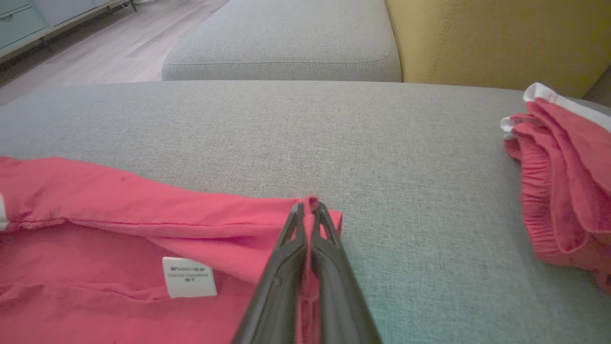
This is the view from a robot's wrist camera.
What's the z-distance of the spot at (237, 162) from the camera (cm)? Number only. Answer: 21.7
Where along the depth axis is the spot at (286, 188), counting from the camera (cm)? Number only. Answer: 19.5
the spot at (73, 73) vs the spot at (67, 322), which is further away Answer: spot at (73, 73)
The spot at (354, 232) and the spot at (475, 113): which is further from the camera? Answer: spot at (475, 113)
